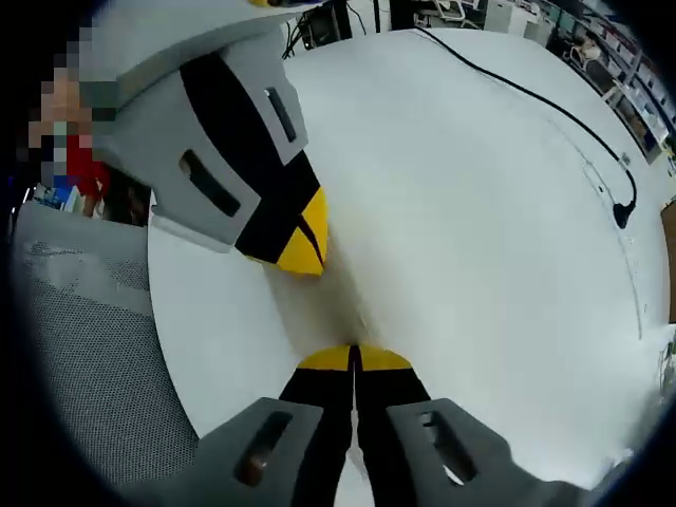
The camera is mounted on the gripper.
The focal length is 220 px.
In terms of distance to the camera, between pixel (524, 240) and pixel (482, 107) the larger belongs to pixel (482, 107).
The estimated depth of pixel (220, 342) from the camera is 6.4 inches.
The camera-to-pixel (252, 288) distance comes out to 6.7 inches.
